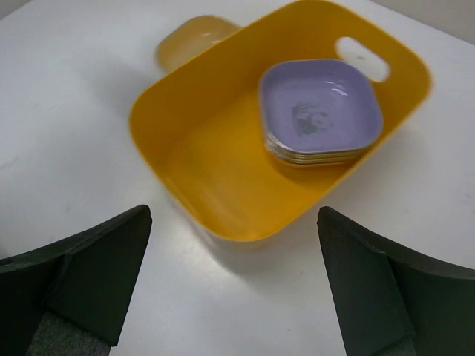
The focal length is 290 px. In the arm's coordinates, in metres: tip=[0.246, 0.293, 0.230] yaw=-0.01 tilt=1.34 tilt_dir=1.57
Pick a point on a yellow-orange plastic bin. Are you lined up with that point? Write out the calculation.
Yellow-orange plastic bin: pixel (223, 185)
Going straight down, the gripper lands at: (245, 274)
Offset right in the picture ≈ -0.030 m
Offset up in the picture ≈ 0.112 m
Picture right, in the arm's axes = (cos(yaw), sin(yaw)) = (cos(-0.01), sin(-0.01)) = (1.000, -0.010)
Picture up, in the arm's axes = (-sin(yaw), cos(yaw)) = (0.010, 1.000)
Move = offset right × picture right + offset up × picture up = -0.030 × (1.000, -0.010) + 0.112 × (0.010, 1.000) = (-0.029, 0.112) m
Target = tip + move = (0.246, 0.293) + (-0.029, 0.112) = (0.217, 0.405) m
Length of the move = √((-0.029)² + 0.112²) = 0.116 m
Lined up (within 0.02 m)? 0.116 ≥ 0.02, so no
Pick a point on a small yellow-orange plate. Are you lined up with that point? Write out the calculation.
Small yellow-orange plate: pixel (194, 37)
Going straight down, the gripper lands at: (245, 274)
Offset right in the picture ≈ -0.086 m
Offset up in the picture ≈ 0.373 m
Picture right, in the arm's axes = (cos(yaw), sin(yaw)) = (cos(-0.01), sin(-0.01)) = (1.000, -0.010)
Picture up, in the arm's axes = (-sin(yaw), cos(yaw)) = (0.010, 1.000)
Move = offset right × picture right + offset up × picture up = -0.086 × (1.000, -0.010) + 0.373 × (0.010, 1.000) = (-0.082, 0.374) m
Target = tip + move = (0.246, 0.293) + (-0.082, 0.374) = (0.164, 0.667) m
Length of the move = √((-0.082)² + 0.374²) = 0.383 m
Lined up (within 0.02 m)? 0.383 ≥ 0.02, so no
